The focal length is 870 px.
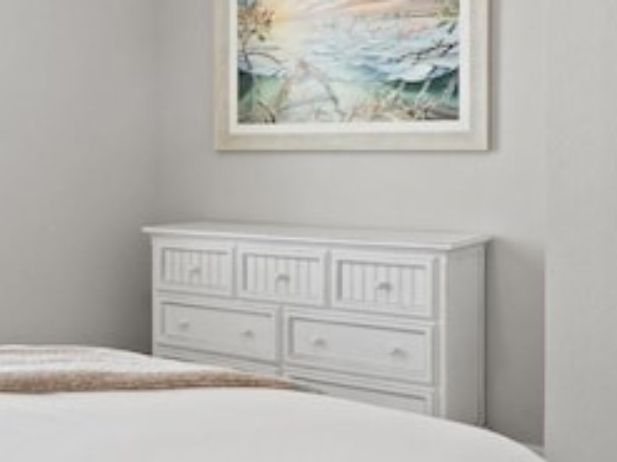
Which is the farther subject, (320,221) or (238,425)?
(320,221)

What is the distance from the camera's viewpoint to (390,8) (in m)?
3.64

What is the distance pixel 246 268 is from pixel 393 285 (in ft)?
2.17

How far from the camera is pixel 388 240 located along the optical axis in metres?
3.31

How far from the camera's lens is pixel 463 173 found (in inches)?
140

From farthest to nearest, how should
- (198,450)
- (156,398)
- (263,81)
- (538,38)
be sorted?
(263,81) → (538,38) → (156,398) → (198,450)

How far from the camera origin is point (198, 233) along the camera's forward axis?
3.70m

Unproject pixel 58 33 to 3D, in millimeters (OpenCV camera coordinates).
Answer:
(-1102, -871, 3740)

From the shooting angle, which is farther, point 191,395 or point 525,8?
point 525,8

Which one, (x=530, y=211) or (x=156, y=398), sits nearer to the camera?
(x=156, y=398)

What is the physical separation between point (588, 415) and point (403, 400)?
84 cm

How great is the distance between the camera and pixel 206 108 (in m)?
4.23

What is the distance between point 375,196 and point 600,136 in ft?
4.51

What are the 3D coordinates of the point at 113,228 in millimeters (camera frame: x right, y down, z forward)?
(-931, -16, 4131)

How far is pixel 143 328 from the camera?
431 centimetres

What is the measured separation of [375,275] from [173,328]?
3.36 ft

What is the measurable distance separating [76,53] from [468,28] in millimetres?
1740

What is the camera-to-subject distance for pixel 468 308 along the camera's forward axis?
340 cm

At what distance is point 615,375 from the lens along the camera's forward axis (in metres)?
2.57

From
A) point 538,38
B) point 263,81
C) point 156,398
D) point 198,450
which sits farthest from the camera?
point 263,81

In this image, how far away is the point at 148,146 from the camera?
171 inches

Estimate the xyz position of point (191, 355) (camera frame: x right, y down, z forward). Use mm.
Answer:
(-512, 536, 3810)

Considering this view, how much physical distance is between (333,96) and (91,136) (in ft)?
3.73
